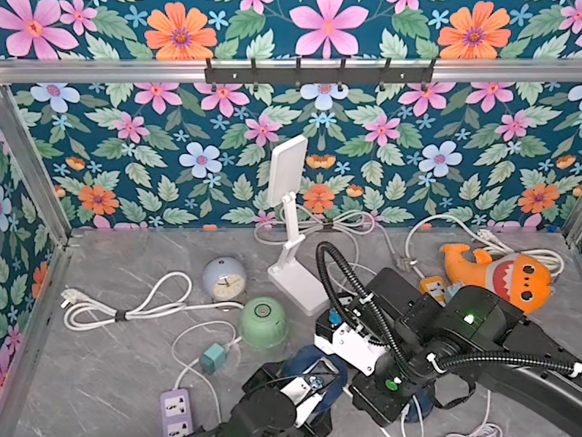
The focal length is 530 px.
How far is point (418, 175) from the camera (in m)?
1.156
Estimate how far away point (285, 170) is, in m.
0.881
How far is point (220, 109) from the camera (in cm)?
103.0
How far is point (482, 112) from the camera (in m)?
1.036
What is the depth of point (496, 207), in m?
1.220
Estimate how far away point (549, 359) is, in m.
0.473
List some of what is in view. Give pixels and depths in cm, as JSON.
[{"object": "white power strip cord", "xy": [489, 240], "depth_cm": 118.3}, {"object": "white purple strip cord", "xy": [170, 291], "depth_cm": 111.5}]
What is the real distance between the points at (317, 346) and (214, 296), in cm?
43.5
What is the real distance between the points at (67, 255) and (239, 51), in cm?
60.6
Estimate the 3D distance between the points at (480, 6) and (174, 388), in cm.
83.3
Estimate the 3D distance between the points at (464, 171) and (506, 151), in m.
0.090
